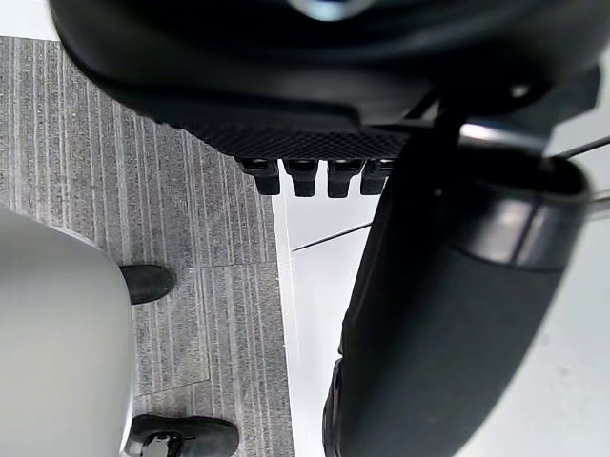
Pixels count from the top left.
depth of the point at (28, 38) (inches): 19.6
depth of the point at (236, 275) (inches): 23.4
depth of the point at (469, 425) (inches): 2.4
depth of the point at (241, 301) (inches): 23.3
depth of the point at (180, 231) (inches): 22.2
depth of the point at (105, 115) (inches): 21.3
